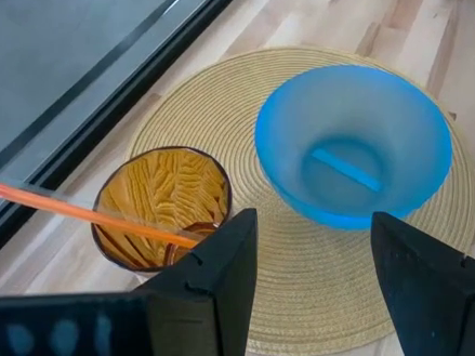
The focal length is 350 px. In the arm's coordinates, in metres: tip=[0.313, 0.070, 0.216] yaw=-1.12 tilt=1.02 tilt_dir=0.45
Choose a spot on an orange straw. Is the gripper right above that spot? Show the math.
Orange straw: pixel (35, 196)
Where the gripper would land: (301, 354)
Offset right in the picture ~ -0.149 m
Offset up in the picture ~ 0.052 m
Picture right, in the arm's axes = (cos(yaw), sin(yaw)) = (cos(-1.12), sin(-1.12)) = (0.436, -0.900)
Picture up, in the arm's axes = (-sin(yaw), cos(yaw)) = (0.900, 0.436)
Move = offset right * picture right + offset up * picture up = -0.149 * (0.436, -0.900) + 0.052 * (0.900, 0.436) = (-0.018, 0.157) m
Target = tip + move = (0.313, 0.070) + (-0.018, 0.157) = (0.295, 0.227) m
Distance to move = sqrt((-0.018)**2 + 0.157**2) = 0.158 m
Lined up (within 0.02 m)? 0.158 >= 0.02, so no
